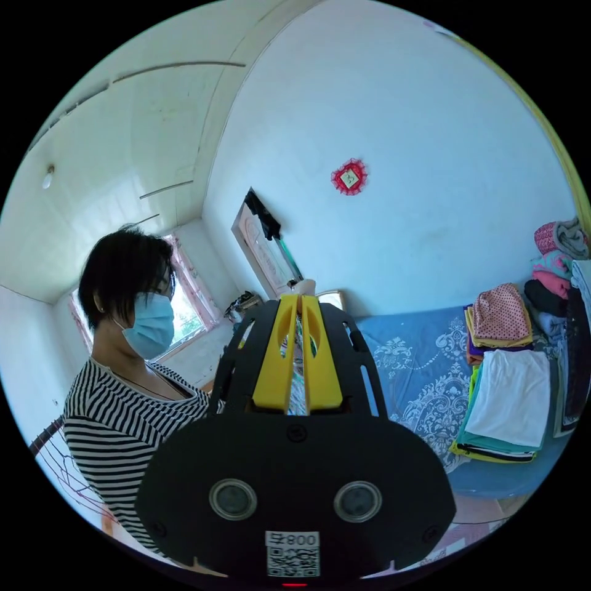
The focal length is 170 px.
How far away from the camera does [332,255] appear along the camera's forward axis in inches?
76.12

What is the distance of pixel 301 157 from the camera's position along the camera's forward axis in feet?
5.01

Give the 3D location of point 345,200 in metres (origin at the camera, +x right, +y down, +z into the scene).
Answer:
(0.461, -0.986, 1.490)

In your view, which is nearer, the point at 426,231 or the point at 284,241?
the point at 426,231

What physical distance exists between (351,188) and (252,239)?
218.2 cm

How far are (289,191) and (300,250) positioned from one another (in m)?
0.79

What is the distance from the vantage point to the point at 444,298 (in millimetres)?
1198

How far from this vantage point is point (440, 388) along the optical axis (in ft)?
2.23

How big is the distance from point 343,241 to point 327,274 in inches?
19.71

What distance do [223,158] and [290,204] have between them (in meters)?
2.00

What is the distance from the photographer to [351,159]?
4.032 ft

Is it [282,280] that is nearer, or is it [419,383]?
[419,383]

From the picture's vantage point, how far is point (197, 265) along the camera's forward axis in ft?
13.77

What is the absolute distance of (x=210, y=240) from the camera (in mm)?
4441

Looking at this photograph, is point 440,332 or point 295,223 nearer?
point 440,332

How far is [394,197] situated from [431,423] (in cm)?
157.7

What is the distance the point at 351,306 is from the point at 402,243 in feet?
3.27

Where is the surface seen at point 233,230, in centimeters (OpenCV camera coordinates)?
(-136.6, -150.3, 335.1)

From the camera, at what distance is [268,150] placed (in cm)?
173.9

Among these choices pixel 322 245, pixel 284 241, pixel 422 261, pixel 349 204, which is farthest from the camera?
pixel 284 241

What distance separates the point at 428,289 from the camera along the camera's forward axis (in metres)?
1.28

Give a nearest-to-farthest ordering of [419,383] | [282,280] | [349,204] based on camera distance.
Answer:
[419,383], [349,204], [282,280]

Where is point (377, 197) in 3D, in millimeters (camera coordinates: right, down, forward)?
(693, -906, 1267)
